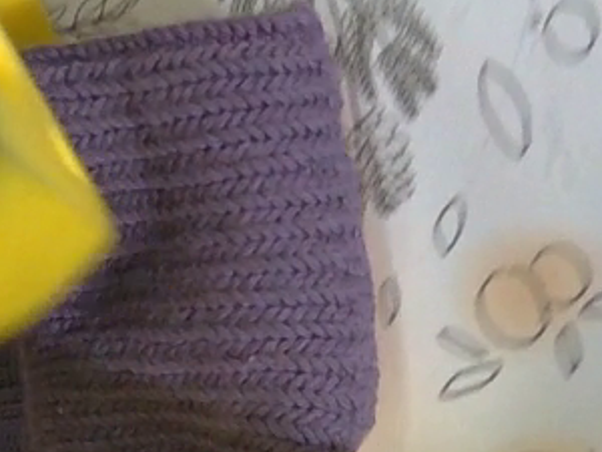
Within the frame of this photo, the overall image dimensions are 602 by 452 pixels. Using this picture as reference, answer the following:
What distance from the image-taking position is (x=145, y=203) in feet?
0.278

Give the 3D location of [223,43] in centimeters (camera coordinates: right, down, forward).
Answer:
(-0.8, -1.9, 8.1)

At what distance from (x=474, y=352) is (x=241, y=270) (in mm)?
31

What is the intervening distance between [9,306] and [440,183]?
2.10 inches

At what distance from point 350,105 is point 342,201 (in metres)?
0.022

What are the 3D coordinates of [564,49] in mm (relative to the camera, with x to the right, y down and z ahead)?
(30, -20, 90)

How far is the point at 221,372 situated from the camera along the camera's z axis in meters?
0.082

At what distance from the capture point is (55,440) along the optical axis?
0.090m

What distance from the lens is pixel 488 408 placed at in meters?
0.093

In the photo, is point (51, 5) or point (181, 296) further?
point (51, 5)

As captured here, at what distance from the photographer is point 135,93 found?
0.084m

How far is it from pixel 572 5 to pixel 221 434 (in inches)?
2.43

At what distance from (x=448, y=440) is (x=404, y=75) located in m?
0.045

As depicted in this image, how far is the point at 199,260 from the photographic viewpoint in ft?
0.273

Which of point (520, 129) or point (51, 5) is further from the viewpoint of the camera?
point (51, 5)

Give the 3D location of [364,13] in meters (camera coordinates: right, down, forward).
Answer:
(0.008, -0.027, 0.099)

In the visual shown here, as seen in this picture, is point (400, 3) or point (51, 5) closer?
point (400, 3)

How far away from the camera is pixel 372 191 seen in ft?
0.325

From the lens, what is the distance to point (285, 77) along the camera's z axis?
0.081 metres

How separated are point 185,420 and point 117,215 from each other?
24 mm

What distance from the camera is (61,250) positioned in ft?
0.201
